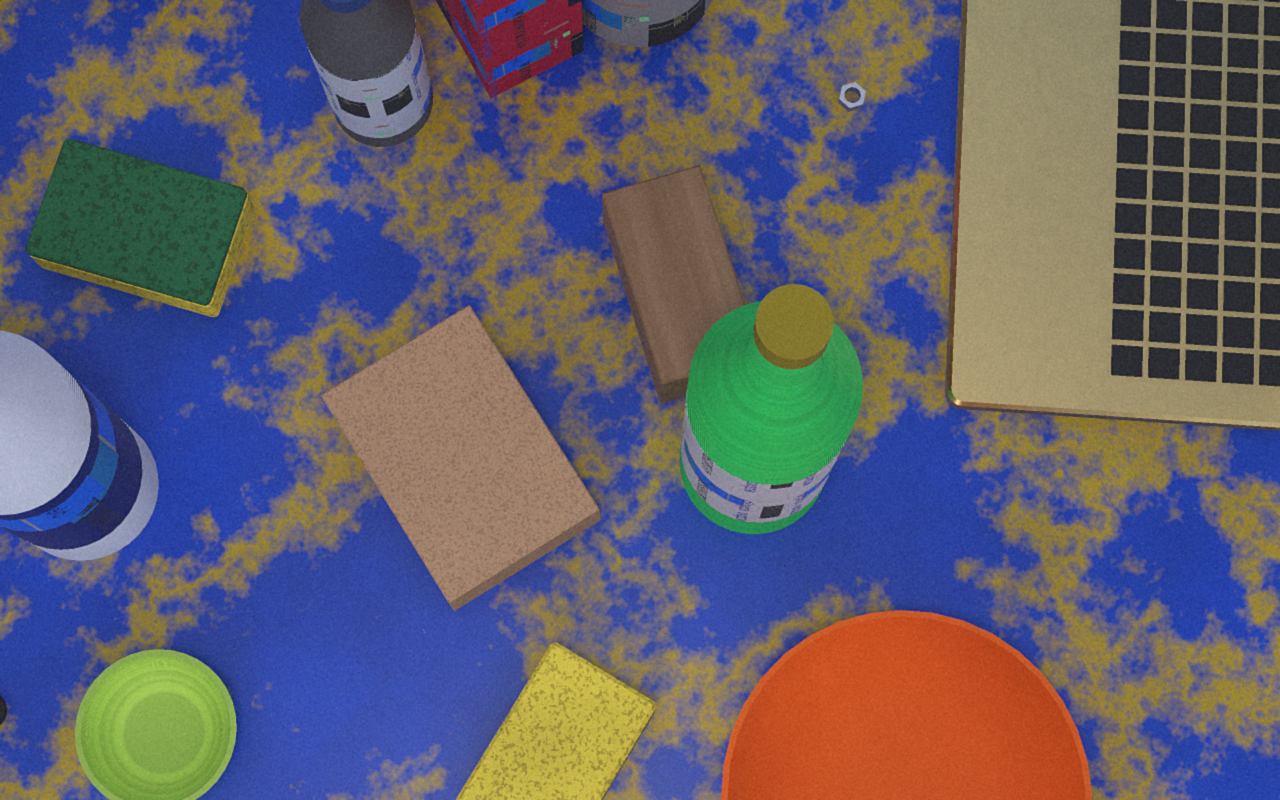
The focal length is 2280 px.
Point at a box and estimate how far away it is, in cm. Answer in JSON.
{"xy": [462, 457], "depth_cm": 113.6}
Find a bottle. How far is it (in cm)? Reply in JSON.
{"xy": [768, 410], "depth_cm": 94.8}
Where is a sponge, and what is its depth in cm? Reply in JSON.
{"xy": [140, 227], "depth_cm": 116.5}
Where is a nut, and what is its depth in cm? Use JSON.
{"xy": [855, 89], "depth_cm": 121.0}
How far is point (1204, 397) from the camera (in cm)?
116.9
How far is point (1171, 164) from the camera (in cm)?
119.3
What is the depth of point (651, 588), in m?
1.16
